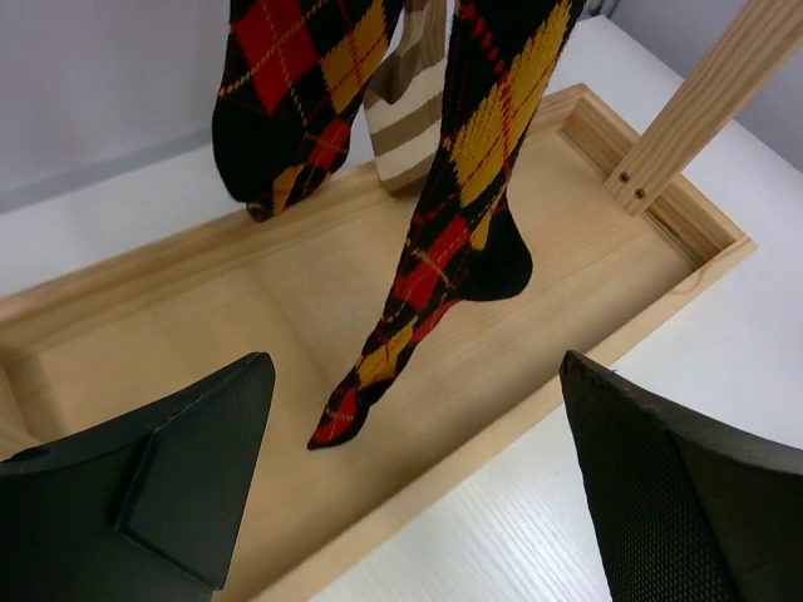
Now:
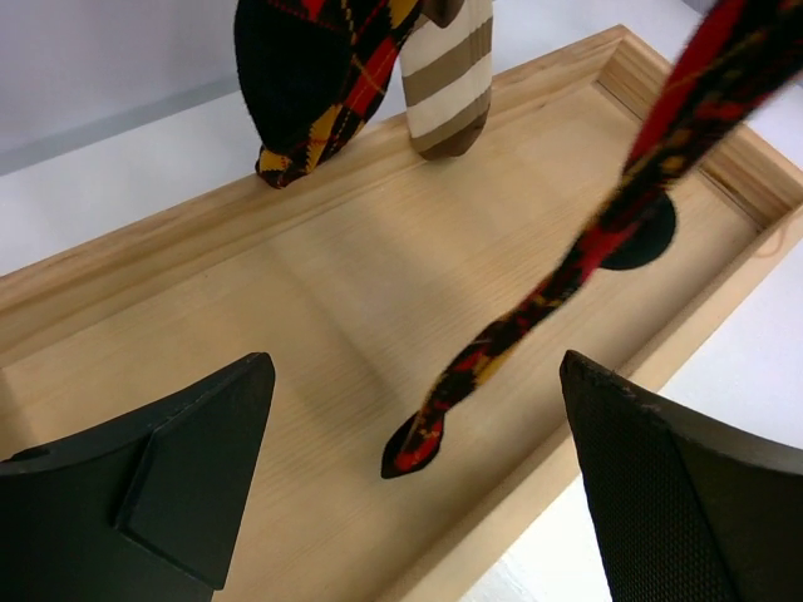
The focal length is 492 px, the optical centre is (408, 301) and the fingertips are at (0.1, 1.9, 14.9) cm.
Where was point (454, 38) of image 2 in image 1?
[412, 105]
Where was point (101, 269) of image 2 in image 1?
[118, 279]
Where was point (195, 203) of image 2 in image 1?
[196, 230]
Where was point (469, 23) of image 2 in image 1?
[426, 94]
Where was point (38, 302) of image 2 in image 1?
[69, 304]
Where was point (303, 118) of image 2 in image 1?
[263, 179]
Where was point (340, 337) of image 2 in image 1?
[305, 346]
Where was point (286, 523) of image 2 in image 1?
[253, 487]
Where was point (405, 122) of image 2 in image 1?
[375, 168]
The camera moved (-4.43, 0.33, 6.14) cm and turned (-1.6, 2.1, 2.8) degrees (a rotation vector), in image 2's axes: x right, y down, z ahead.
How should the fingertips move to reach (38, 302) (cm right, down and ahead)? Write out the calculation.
Same point in image 1: (69, 304)
Lens distortion: small
Without the rotation = (69, 304) rotated by (1.6, -2.1, -2.8) degrees = (42, 308)
Disparity in y = 308 − 302 = 6 px, too small to triangulate
Depth by eye ≈ 23.1 cm
Right of the camera ≈ -17.6 cm
Down from the camera ≈ 0.1 cm
From the fingertips = (right, down, depth) − fingertips = (-17.6, 0.1, 23.1) − (0.1, 1.9, 14.9) = (-17.7, -1.8, 8.2) cm
Between the fingers? no
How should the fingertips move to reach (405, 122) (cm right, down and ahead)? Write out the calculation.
Same point in image 1: (375, 168)
Lens distortion: small
Without the rotation = (375, 168) rotated by (1.6, -2.1, -2.8) degrees = (350, 155)
Disparity in x = 350 − 405 = -55 px
Pixels from centre = 350 − 408 = -58 px
Depth = (focal length × move right − pixels from centre × move ahead) / disparity = (492 × (-4.43) − (-58) × 6.14) / (-55) = (-2179.56 − (-356.12)) / (-55) = -1823.44 / (-55) = 33.2 cm
Right of the camera = (x − centre x) × depth / focal length = (405 − 408) × 33.2 / 492 = -0.2 cm
Down from the camera = (y − centre y) × depth / focal length = (122 − 301) × 33.2 / 492 = -12.1 cm
From the fingertips = (right, down, depth) − fingertips = (-0.2, -12.1, 33.2) − (0.1, 1.9, 14.9) = (-0.3, -14.0, 18.3) cm
Between the fingers? no
